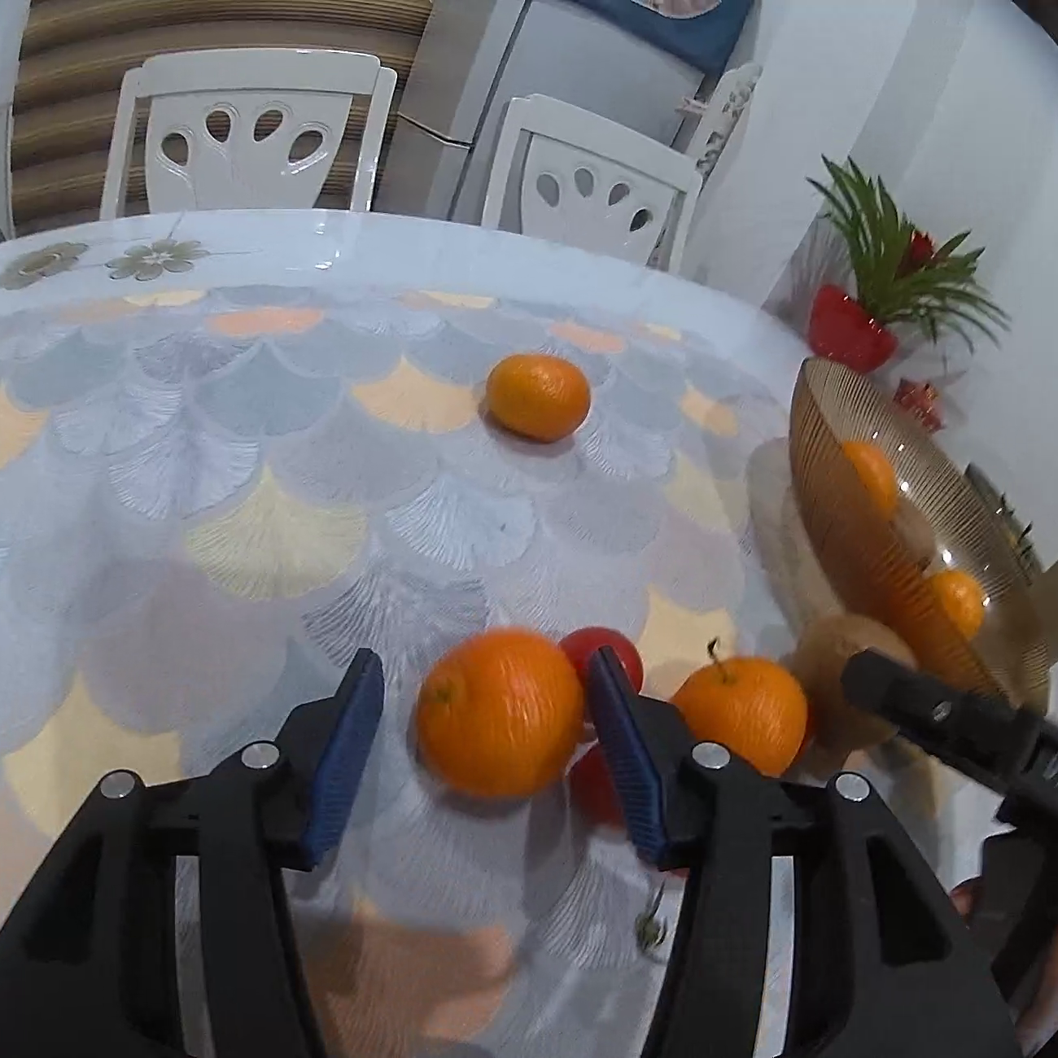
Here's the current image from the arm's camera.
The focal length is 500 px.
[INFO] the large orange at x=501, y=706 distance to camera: 10.1 cm
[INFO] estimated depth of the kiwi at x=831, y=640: 14.9 cm
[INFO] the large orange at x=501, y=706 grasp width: 3.7 cm
